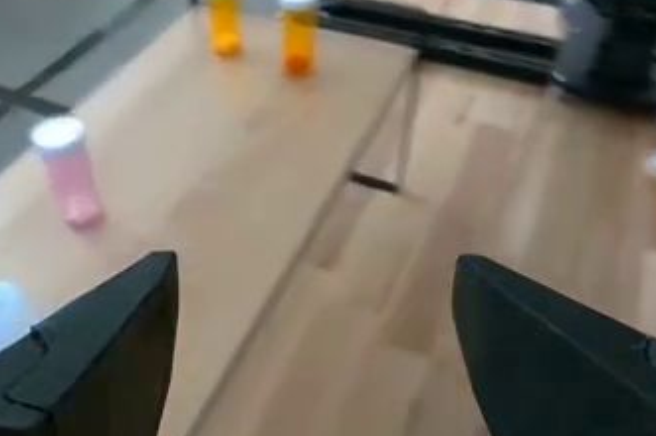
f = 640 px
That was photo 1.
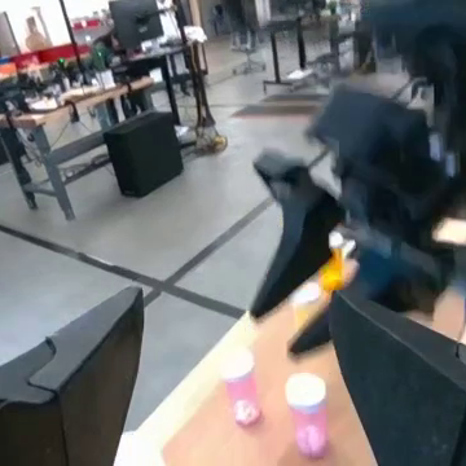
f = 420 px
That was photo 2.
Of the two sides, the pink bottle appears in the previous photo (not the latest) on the left.
